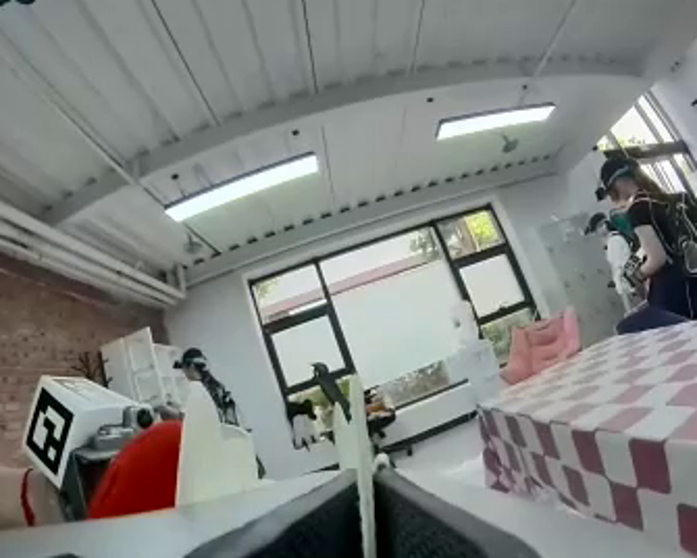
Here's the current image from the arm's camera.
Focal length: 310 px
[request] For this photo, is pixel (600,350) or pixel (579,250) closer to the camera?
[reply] Pixel (600,350)
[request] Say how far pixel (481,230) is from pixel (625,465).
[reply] 4.30 meters
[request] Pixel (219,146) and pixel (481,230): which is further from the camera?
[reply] Pixel (481,230)
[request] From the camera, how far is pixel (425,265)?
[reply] 4.16 meters
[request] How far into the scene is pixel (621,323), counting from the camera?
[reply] 0.98 meters
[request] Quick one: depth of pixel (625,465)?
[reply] 0.32 meters
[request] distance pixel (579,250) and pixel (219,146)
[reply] 3.92 meters
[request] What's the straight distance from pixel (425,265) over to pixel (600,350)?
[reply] 3.36 meters
